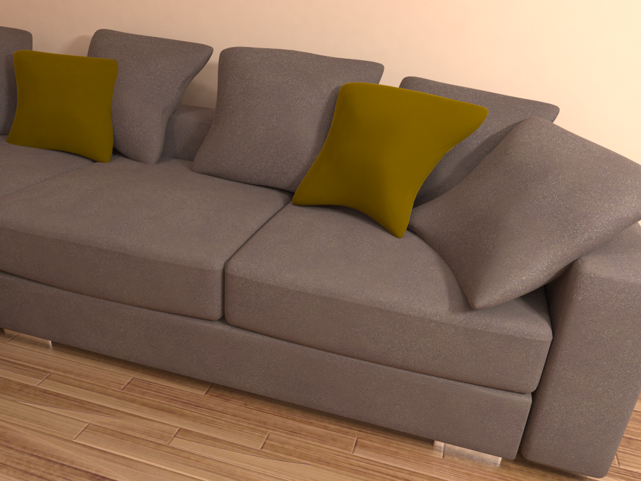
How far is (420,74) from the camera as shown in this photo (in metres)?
2.79

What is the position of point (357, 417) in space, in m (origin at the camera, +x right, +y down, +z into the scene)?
(0.13, 0.60, 1.87)

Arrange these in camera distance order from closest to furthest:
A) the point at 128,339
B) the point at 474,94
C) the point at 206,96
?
the point at 128,339 < the point at 474,94 < the point at 206,96

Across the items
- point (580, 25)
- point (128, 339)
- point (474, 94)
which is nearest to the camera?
point (128, 339)

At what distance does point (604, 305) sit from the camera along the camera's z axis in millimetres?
1497

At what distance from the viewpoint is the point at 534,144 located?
181 centimetres

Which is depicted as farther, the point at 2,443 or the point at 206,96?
the point at 206,96

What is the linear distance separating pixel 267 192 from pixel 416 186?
705mm

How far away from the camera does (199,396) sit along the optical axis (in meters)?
2.00

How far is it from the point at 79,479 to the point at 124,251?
0.71 metres

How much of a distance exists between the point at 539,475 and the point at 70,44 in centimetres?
324

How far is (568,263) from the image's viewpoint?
1551mm

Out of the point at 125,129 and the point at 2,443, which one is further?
the point at 125,129

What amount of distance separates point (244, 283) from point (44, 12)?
2.46m

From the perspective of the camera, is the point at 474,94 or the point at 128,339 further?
the point at 474,94

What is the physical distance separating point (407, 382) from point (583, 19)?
6.12 ft

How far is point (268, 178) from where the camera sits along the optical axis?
241cm

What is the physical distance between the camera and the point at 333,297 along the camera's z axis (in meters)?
1.71

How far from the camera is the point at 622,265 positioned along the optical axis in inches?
58.9

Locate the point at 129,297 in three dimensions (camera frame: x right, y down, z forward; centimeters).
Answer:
(-66, 20, 193)

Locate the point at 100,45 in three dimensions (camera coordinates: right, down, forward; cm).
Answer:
(-111, -98, 280)

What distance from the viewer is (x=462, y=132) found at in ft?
6.45

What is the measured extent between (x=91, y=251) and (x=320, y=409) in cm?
95
